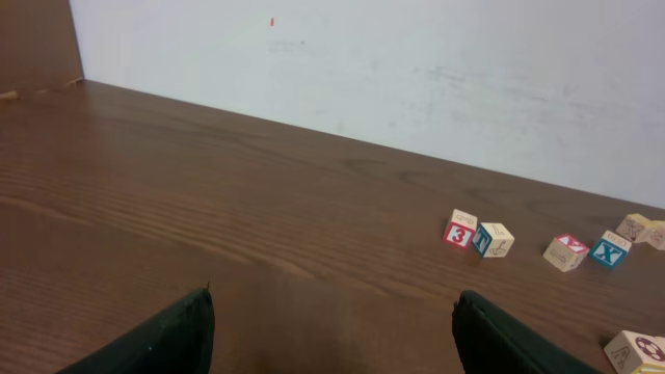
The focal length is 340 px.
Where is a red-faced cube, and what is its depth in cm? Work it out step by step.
Pixel: (462, 223)
Endpoints: (455, 245), (466, 213)
Span in the image = √((466 - 455)² + (245 - 213)²) = 34 px
True span ≈ 4.0 cm
Depth = focal length · true span / span in the image = 340 · 4.0 / 34 = 40.0 cm
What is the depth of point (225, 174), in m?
0.448
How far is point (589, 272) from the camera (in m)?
0.404
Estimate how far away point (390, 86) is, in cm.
56.2
